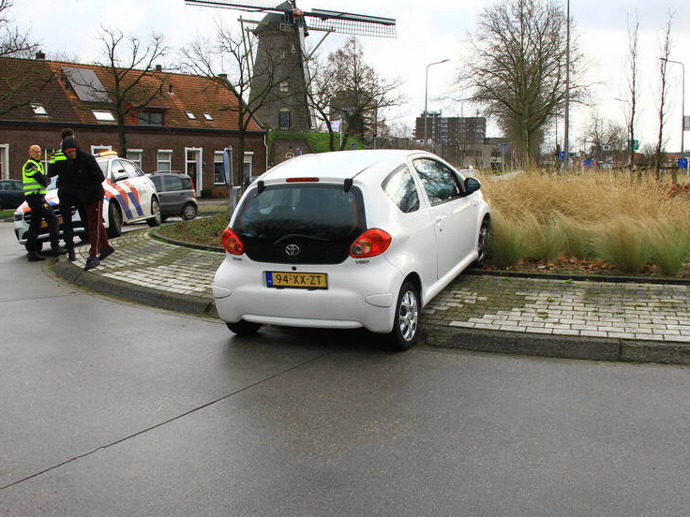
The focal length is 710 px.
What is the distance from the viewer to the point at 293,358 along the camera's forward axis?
20.0 feet

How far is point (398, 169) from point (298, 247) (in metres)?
1.43

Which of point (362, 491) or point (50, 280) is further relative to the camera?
point (50, 280)

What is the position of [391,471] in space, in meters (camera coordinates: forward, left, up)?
(3.83, -0.25, -1.15)

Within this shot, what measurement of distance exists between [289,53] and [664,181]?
3018 centimetres

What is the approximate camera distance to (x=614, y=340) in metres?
6.04

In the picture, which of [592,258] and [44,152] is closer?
[592,258]

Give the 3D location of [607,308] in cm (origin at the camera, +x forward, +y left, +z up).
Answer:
(705, -262, -50)

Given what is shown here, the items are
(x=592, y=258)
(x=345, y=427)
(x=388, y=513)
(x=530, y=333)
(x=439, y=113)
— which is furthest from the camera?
(x=439, y=113)

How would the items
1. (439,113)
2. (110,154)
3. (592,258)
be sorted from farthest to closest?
(439,113), (110,154), (592,258)

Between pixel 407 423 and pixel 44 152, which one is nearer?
pixel 407 423

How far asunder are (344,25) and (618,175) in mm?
32649

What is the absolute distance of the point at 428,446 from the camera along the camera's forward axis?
417 cm

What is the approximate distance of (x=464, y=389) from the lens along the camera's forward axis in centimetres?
522

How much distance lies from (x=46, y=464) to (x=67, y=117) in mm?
41399

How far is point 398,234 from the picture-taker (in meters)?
6.12

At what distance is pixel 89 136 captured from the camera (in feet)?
139

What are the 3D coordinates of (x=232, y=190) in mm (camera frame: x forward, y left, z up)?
(13194, 2089, 1271)

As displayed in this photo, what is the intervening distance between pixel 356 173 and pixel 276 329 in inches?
74.5

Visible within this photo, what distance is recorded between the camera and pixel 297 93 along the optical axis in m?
29.5

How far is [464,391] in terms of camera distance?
17.0 feet

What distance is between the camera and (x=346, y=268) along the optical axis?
598cm

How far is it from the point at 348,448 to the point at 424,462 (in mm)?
471
